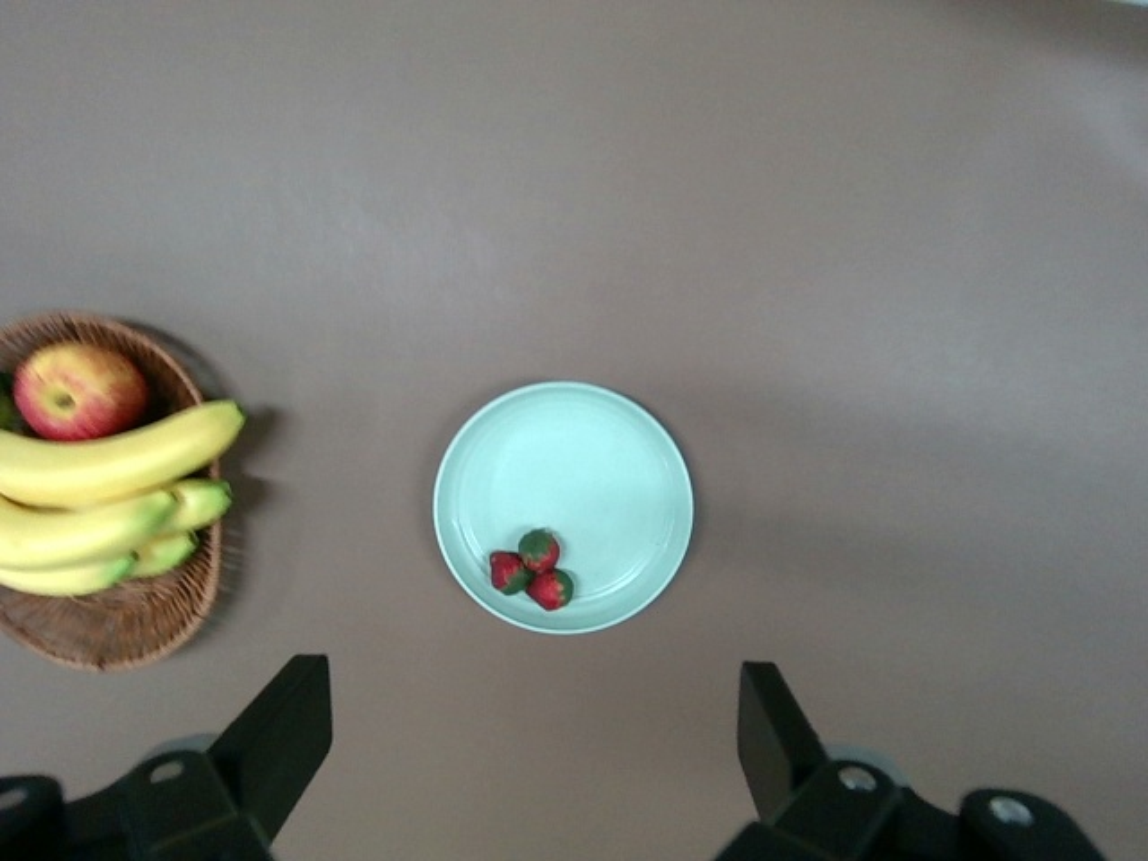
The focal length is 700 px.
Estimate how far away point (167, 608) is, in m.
0.557
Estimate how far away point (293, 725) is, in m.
0.131
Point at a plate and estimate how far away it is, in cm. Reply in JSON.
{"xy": [592, 458], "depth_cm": 54.7}
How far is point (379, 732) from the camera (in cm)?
59.1
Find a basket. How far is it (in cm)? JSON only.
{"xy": [108, 628], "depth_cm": 55.9}
